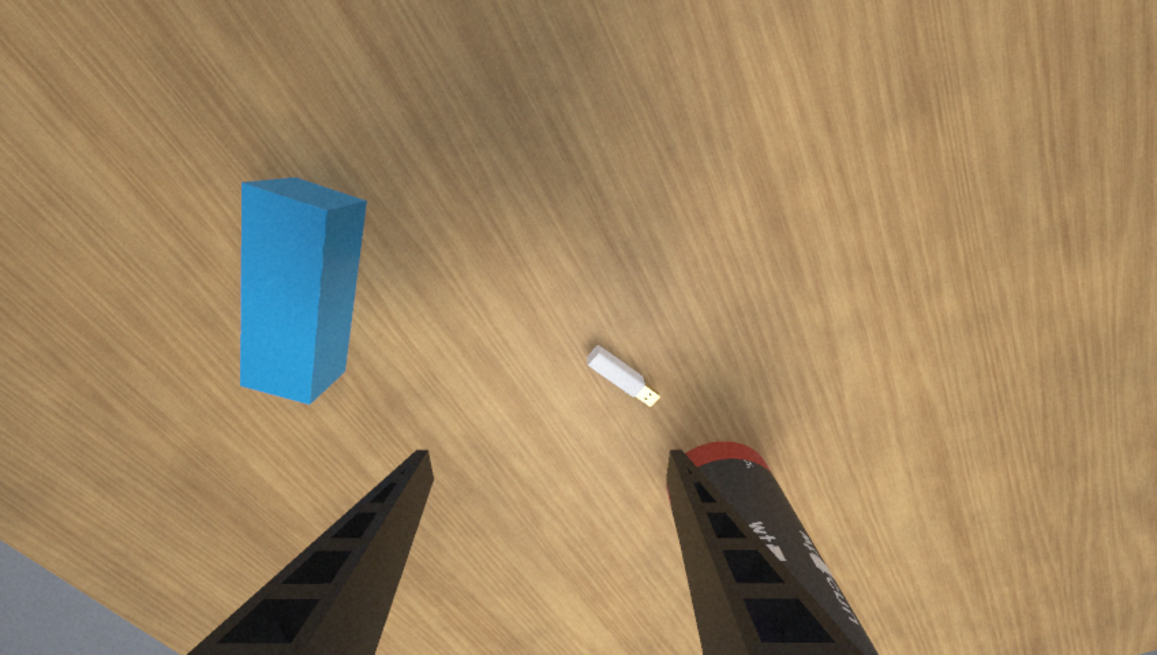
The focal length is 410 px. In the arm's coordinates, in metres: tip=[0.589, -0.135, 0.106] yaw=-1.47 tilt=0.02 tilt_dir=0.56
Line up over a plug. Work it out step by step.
Plug: at (621, 375)
Where the gripper would land: (560, 362)
Offset right in the image ≈ 0.033 m
Offset up in the image ≈ -0.002 m
Image right, in the arm's axes = (cos(yaw), sin(yaw)) = (cos(-1.47), sin(-1.47)) = (0.101, -0.995)
Image up, in the arm's axes = (-sin(yaw), cos(yaw)) = (0.995, 0.101)
Move = offset right × image right + offset up × image up = 0.033 × (0.101, -0.995) + (-0.002) × (0.995, 0.101) = (0.001, -0.033) m
Target = tip + move = (0.589, -0.135) + (0.001, -0.033) = (0.590, -0.168) m
Length of the move = √(0.001² + (-0.033)²) = 0.033 m
Lined up before the move (within 0.02 m)? 0.033 ≥ 0.02, so no
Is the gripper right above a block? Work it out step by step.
Block: at (296, 285)
Where the gripper would land: (560, 362)
Offset right in the image ≈ -0.109 m
Offset up in the image ≈ 0.054 m
Image right, in the arm's axes = (cos(yaw), sin(yaw)) = (cos(-1.47), sin(-1.47)) = (0.101, -0.995)
Image up, in the arm's axes = (-sin(yaw), cos(yaw)) = (0.995, 0.101)
Move = offset right × image right + offset up × image up = -0.109 × (0.101, -0.995) + 0.054 × (0.995, 0.101) = (0.043, 0.114) m
Target = tip + move = (0.589, -0.135) + (0.043, 0.114) = (0.632, -0.021) m
Length of the move = √(0.043² + 0.114²) = 0.122 m
Lined up (within 0.02 m)? 0.122 ≥ 0.02, so no
